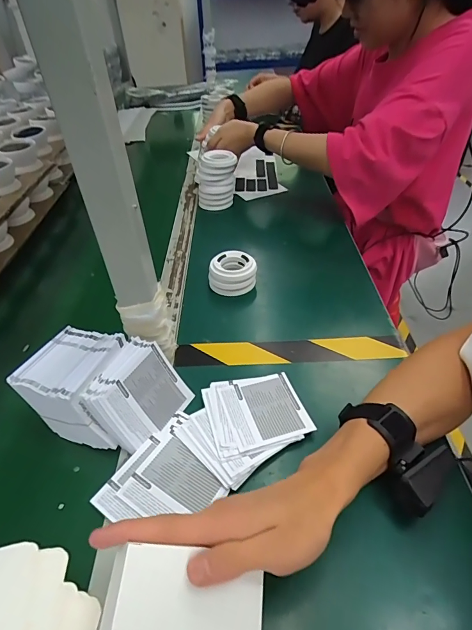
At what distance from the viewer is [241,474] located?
0.358m

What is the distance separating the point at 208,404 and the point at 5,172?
0.654 metres

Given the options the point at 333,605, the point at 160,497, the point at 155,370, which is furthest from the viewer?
the point at 333,605

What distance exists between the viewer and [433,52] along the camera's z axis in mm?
711

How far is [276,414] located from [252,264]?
0.251 meters

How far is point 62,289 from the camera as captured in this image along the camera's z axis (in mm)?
862

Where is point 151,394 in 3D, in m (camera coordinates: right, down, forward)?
(-0.091, 0.086, 0.404)

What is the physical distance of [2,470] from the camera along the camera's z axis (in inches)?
26.35

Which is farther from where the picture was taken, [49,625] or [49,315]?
[49,315]

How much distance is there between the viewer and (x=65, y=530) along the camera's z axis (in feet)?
2.146

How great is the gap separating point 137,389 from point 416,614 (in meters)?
0.517

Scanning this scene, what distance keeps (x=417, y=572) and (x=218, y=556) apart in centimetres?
48.5

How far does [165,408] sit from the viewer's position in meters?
0.415

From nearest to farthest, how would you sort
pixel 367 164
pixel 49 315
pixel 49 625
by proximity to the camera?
pixel 49 625 < pixel 367 164 < pixel 49 315

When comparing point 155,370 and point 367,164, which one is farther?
point 367,164

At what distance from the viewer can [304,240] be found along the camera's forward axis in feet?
2.707

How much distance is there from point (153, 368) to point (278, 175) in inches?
30.65

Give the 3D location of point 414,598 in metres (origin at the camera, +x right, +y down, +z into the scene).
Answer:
(0.259, 0.412, 0.540)

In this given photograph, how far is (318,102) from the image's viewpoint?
100.1 cm

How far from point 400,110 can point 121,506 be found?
0.714m

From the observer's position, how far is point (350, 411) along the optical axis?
37.1 centimetres

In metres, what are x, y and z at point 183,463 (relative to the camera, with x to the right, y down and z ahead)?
(-0.053, 0.149, 0.375)

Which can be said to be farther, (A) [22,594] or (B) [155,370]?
(B) [155,370]
